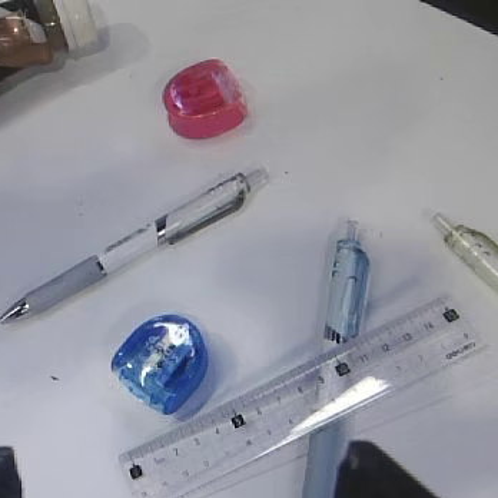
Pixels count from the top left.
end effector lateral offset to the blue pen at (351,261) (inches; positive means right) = 3
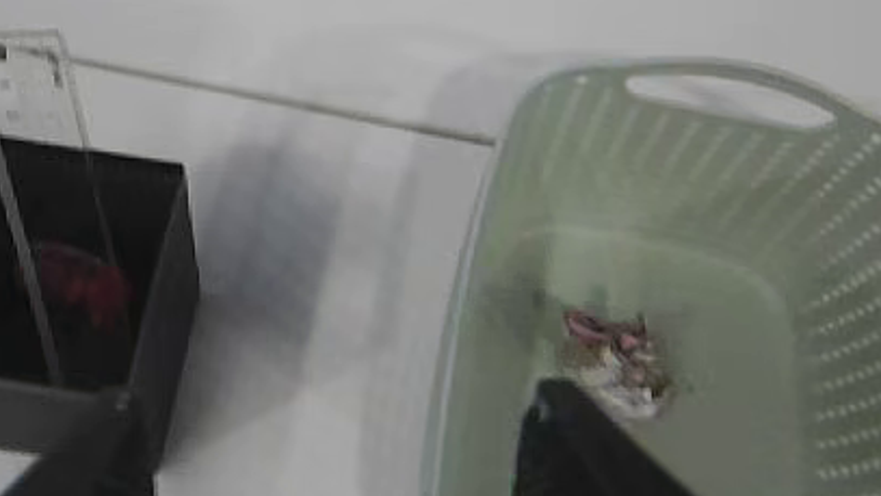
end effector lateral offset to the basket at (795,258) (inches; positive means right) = 7
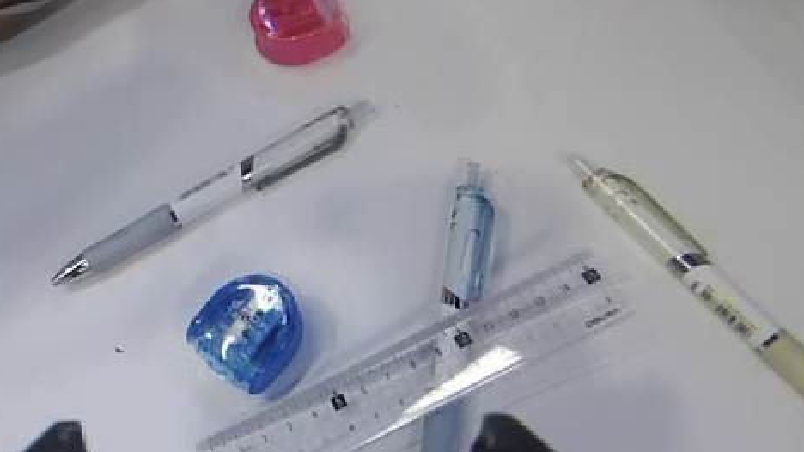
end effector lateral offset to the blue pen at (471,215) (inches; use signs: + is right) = 3
